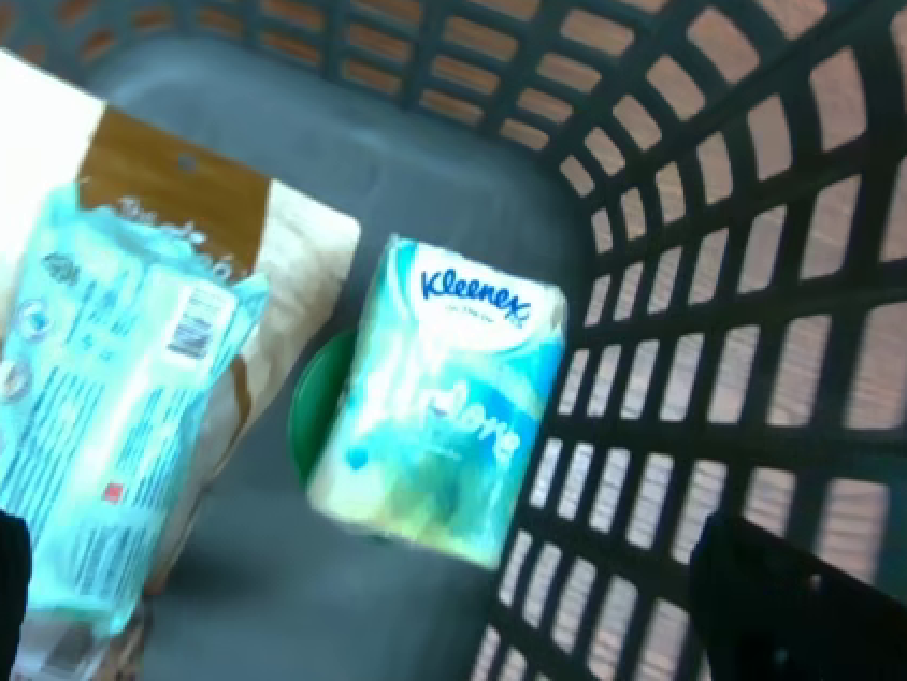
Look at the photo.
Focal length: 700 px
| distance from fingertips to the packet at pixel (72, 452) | 6 inches. |
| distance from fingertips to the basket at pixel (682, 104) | 7 inches. |
